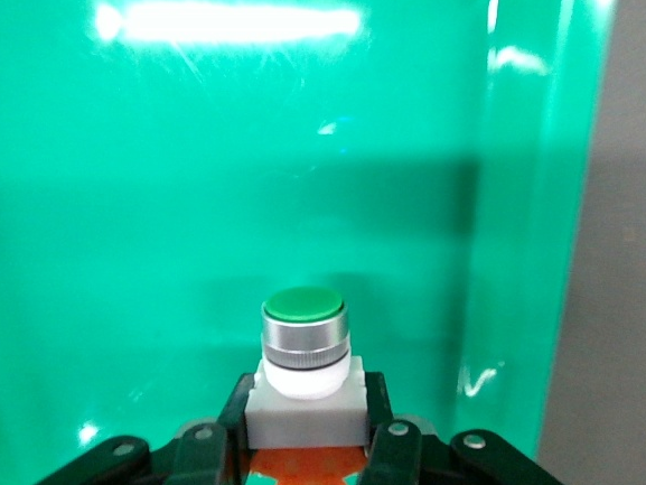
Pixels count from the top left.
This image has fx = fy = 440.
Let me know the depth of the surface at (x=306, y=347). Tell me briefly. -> It's 129 millimetres away.
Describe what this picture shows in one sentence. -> A black gripper holds a pale block topped with a silver-ringed green button-like piece, in front of a shiny green plastic tray with a grey surface to the right.
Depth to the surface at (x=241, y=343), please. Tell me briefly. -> The surface at (x=241, y=343) sits about 194 millimetres away.
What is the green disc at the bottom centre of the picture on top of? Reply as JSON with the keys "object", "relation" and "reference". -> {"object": "green disc", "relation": "on top of", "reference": "silver metal ring"}
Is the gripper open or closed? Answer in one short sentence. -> The gripper is closed around a pale block.
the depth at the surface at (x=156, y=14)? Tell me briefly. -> Its depth is about 155 millimetres.
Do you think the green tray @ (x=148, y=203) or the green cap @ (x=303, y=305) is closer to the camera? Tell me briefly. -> The green cap sits closer.
